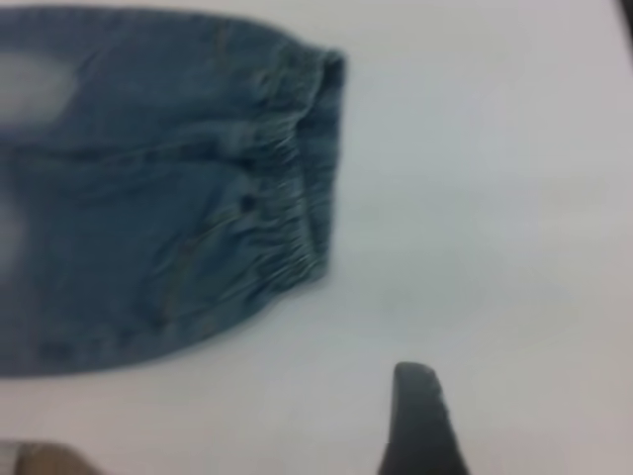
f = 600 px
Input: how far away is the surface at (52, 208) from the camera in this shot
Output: Around 20.0 inches
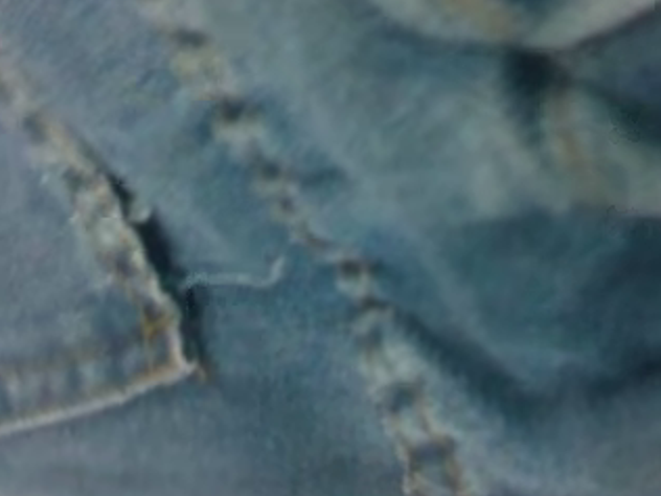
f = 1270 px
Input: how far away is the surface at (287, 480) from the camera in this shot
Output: Around 6.6 inches
